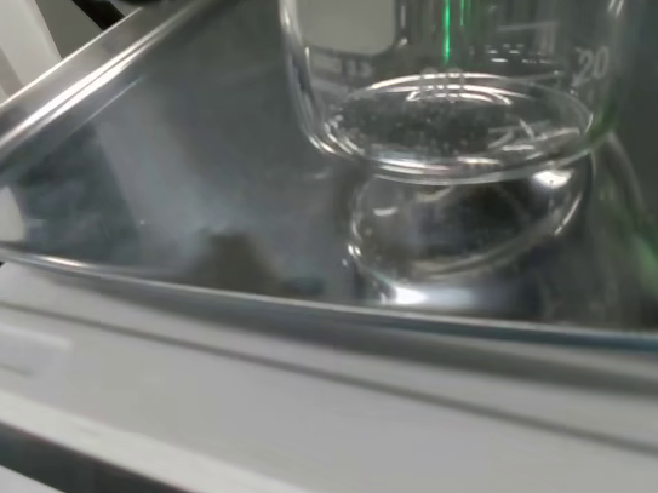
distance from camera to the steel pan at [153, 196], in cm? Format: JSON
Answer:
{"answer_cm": 15.0}
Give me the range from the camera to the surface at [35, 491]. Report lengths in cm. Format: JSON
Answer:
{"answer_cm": 11.4}
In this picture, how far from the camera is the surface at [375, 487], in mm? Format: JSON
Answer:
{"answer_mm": 93}
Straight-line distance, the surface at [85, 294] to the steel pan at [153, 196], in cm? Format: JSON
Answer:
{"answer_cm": 2.3}
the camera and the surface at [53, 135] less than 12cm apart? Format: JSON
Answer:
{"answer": false}
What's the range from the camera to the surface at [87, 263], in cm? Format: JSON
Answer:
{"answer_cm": 13.7}
